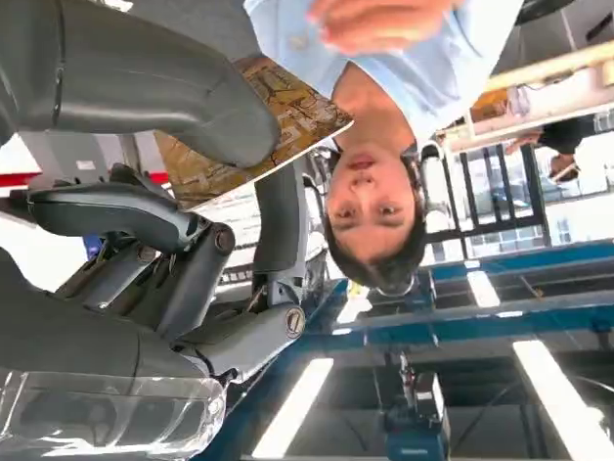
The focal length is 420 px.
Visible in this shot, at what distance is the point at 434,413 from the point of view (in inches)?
77.48

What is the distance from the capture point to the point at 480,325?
13.416 ft

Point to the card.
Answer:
(296, 114)

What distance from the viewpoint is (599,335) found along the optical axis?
3.817 m

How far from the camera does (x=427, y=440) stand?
193.1 cm

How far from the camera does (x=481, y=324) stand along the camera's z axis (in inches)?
160.76

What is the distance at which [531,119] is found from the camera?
2.690 meters
